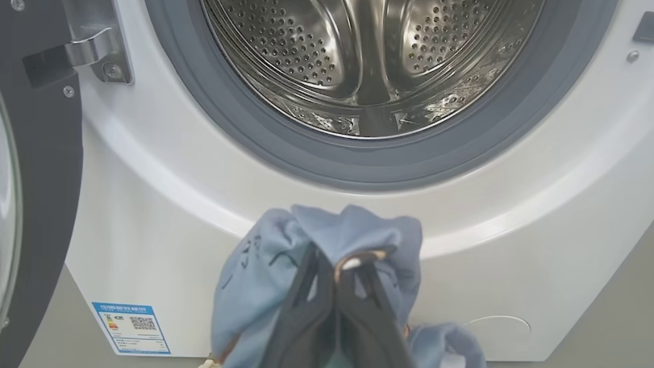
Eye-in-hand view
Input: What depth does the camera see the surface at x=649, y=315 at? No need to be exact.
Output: 61 cm
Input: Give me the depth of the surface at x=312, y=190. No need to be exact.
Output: 36 cm
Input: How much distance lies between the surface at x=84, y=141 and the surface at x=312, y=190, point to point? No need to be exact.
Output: 19 cm
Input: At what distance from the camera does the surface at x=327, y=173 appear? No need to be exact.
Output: 35 cm
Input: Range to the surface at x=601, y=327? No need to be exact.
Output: 59 cm
